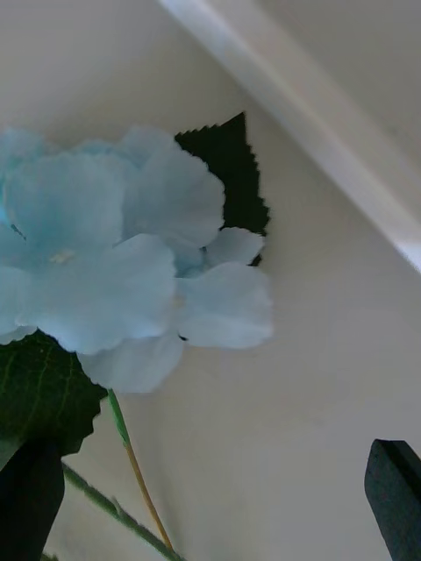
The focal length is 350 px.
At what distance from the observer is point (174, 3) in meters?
0.140

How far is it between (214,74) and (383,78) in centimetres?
6.7

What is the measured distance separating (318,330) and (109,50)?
0.159m

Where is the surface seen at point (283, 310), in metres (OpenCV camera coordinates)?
(0.036, 0.014, 0.161)

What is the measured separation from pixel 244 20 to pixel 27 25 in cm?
10.1

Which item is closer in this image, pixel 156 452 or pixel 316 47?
pixel 316 47

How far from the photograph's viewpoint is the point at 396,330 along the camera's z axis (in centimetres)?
15.4

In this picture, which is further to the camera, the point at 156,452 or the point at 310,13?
the point at 156,452

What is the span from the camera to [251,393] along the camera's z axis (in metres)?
0.172

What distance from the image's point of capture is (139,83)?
0.494ft

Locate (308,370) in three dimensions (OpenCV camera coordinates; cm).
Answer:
(4.9, 4.3, 16.5)

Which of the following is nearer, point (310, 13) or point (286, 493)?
point (310, 13)

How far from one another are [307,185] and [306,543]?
18.6cm

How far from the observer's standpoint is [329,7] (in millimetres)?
130

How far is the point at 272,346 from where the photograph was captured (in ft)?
0.541

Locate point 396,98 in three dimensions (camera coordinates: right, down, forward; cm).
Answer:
(7.5, -7.2, 13.3)

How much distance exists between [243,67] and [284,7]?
2.6cm

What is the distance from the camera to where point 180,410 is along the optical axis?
0.594 ft

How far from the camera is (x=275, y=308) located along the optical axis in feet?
0.526

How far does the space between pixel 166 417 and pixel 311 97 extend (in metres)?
0.166

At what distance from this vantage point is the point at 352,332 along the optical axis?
0.518 ft
